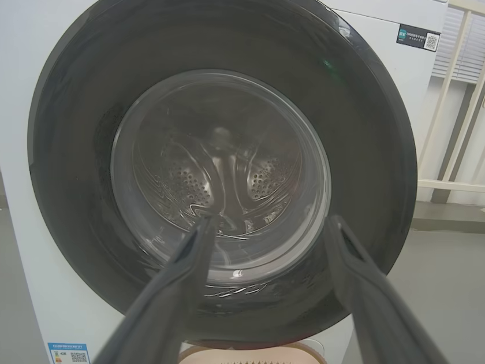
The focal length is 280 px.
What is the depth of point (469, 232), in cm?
145.2
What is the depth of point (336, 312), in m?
0.399
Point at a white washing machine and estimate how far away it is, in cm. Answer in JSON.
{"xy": [136, 64], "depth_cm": 32.0}
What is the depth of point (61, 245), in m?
0.377
